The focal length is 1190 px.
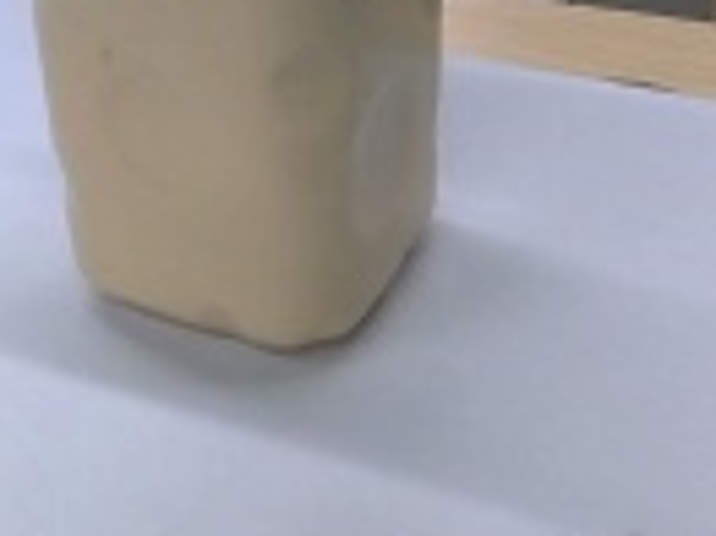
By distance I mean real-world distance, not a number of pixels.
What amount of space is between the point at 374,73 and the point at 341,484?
89 mm

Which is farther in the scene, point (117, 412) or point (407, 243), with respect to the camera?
point (407, 243)

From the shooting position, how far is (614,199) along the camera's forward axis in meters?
0.354

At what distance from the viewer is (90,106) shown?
0.883 feet

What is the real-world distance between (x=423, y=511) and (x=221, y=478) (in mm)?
44

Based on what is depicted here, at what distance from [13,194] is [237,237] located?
0.117 m

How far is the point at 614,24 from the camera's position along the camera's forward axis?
1.630ft

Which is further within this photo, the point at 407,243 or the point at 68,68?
the point at 407,243

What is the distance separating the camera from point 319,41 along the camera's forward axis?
0.244m

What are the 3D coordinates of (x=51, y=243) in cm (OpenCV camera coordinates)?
(-8.9, -0.7, 33.8)

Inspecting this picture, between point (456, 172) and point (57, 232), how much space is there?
12.1 centimetres

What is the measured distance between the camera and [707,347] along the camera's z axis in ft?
0.998

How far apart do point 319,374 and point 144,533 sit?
6.1 cm

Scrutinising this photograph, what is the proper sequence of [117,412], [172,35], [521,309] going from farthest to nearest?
[521,309] → [117,412] → [172,35]

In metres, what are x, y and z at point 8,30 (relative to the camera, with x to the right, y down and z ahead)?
(-0.140, -0.095, 0.455)

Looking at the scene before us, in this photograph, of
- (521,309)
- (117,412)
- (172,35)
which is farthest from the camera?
(521,309)

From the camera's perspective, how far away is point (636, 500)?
26.5cm

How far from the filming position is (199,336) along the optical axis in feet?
1.003

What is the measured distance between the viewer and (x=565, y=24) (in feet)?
1.635

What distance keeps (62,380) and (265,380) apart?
50 millimetres

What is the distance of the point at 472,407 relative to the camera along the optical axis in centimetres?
28.6

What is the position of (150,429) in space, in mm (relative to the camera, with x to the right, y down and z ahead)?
(-49, 37, 278)
